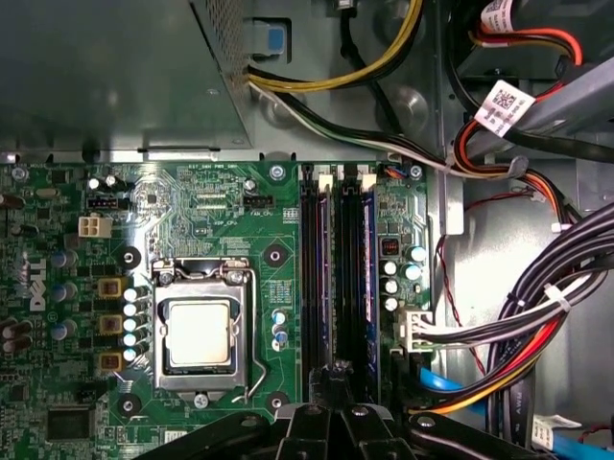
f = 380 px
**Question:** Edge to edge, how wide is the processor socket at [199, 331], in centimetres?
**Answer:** 4.6cm

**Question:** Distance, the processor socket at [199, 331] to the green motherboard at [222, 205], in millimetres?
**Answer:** 65mm

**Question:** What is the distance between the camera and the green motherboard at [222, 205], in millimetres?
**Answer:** 198mm

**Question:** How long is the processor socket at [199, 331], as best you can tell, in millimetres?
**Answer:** 67mm

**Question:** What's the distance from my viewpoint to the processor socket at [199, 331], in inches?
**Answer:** 7.4in

